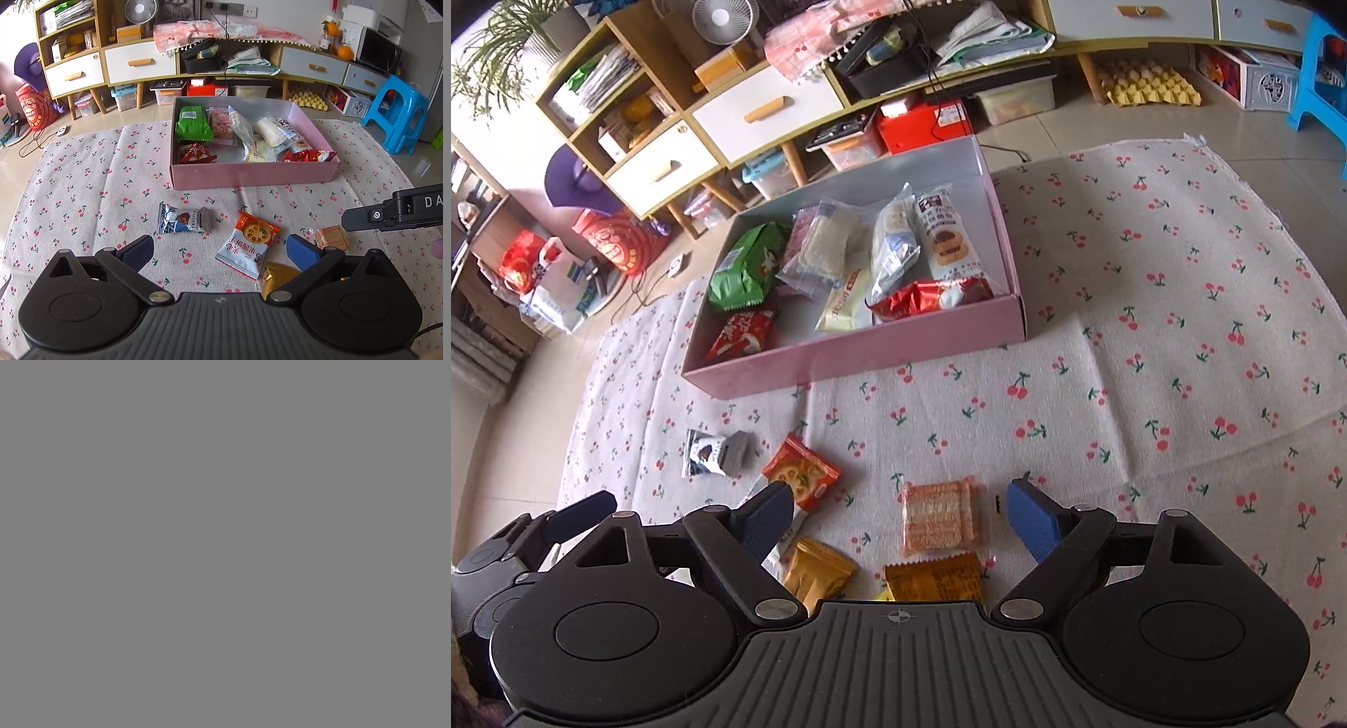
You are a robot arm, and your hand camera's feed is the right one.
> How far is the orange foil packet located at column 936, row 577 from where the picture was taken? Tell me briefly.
18.5 cm or so.
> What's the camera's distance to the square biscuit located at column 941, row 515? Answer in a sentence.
That's 20.1 cm.
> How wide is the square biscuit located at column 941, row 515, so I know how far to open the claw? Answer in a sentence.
That'd be about 3.9 cm.
